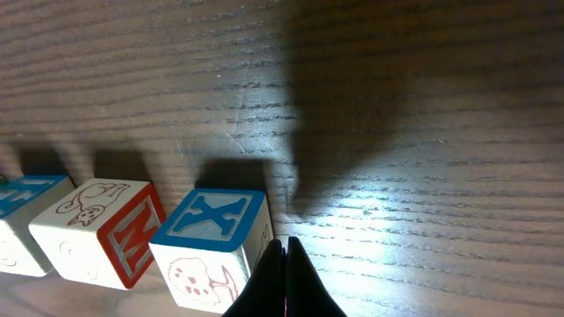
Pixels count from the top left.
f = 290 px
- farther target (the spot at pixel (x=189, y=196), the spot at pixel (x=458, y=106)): The spot at pixel (x=189, y=196)
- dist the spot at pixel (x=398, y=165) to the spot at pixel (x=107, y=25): 9.9 centimetres
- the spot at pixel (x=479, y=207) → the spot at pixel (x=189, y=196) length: 9.6 centimetres
